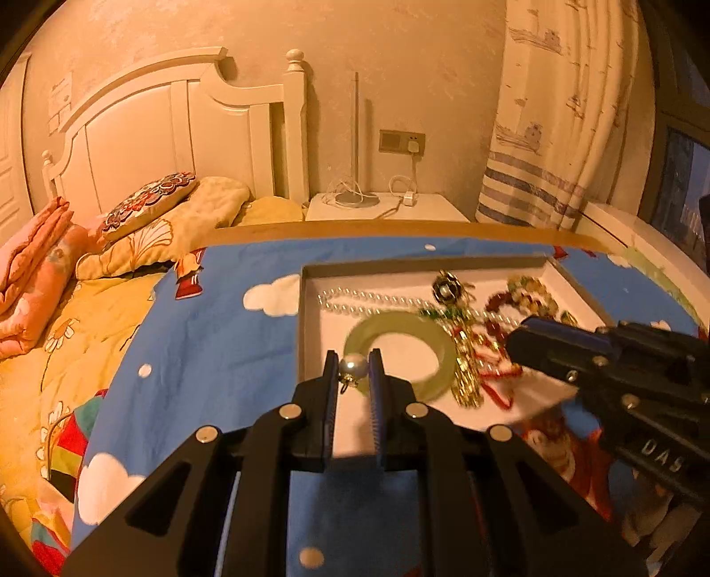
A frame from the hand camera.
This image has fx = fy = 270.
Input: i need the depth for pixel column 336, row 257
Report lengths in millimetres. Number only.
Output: 302
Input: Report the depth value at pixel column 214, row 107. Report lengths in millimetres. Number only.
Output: 720
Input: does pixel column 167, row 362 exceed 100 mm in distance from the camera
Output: yes
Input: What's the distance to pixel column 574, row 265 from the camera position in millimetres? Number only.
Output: 319
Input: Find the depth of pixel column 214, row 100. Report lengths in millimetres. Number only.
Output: 702
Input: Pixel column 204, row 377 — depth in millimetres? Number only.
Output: 174
